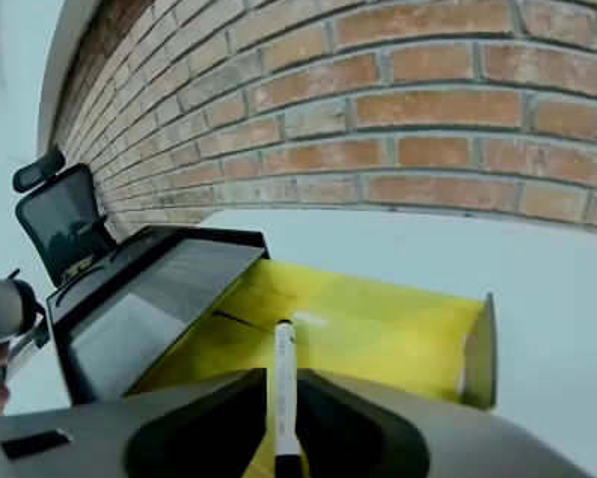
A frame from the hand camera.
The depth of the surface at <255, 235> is 8.5 inches.
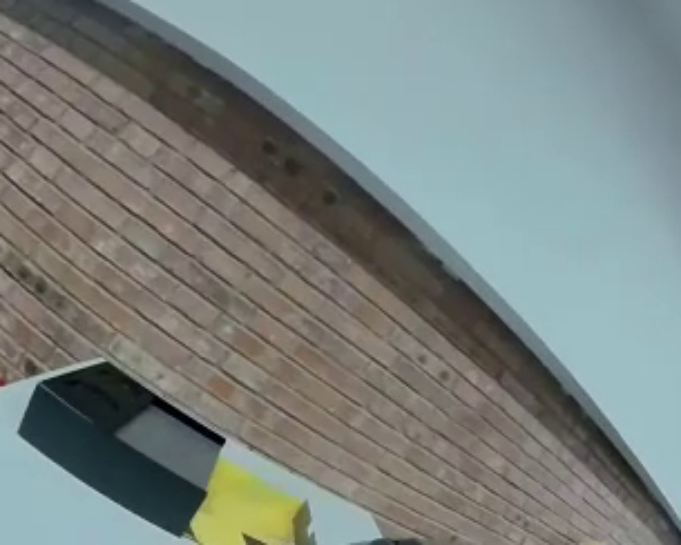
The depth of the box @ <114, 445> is 13.0 inches.
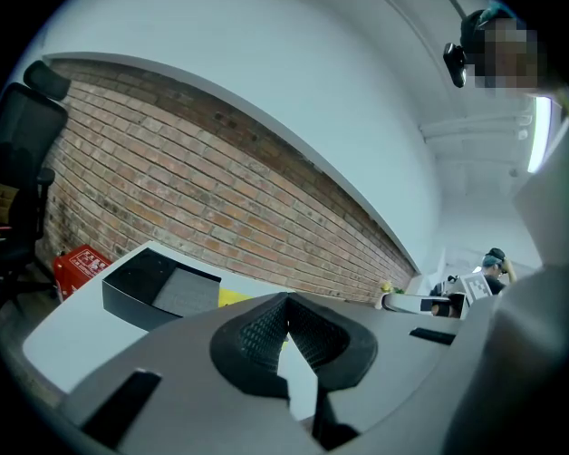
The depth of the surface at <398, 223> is 36.5 inches.
